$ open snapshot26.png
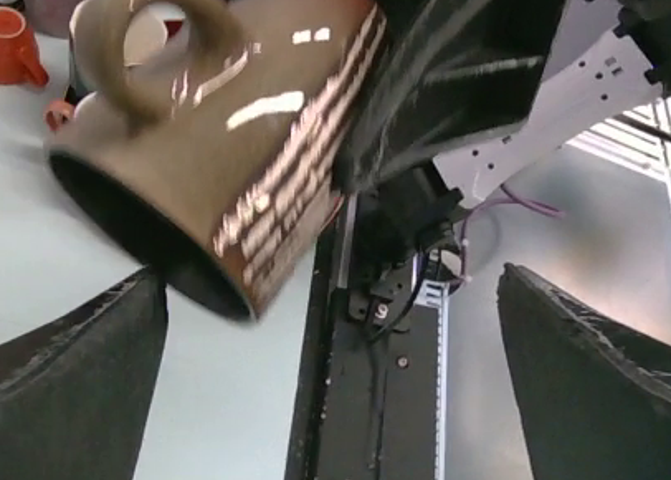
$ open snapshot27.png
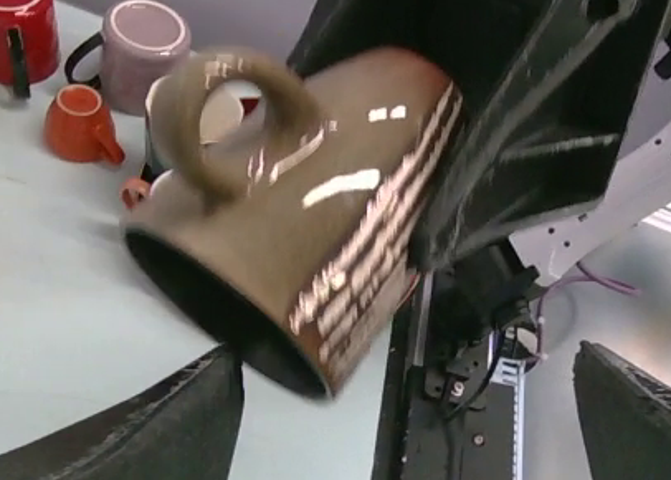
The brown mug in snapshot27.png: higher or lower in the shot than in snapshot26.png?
lower
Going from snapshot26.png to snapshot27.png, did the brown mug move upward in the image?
no
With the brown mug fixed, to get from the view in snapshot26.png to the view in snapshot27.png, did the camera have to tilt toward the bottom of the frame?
no
